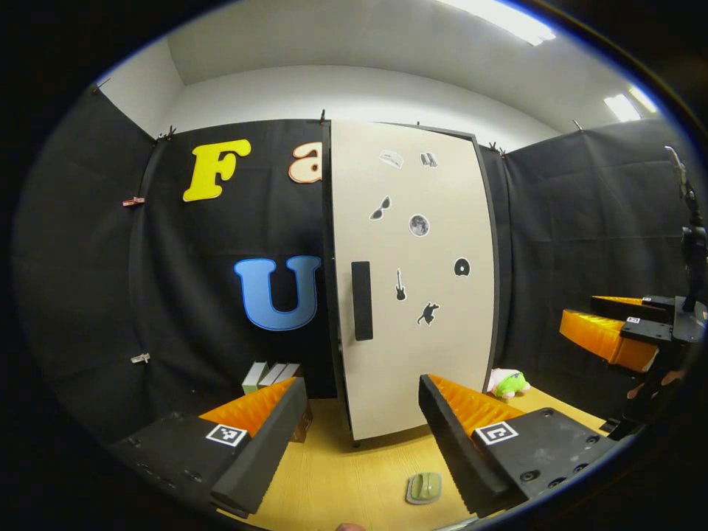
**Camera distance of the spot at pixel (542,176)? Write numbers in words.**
one hundred centimetres

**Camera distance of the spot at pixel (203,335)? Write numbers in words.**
seventy-five centimetres

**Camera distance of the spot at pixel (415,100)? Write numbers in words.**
one hundred six centimetres

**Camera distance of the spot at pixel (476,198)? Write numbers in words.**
forty-six centimetres

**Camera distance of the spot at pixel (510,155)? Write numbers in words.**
one hundred eighteen centimetres

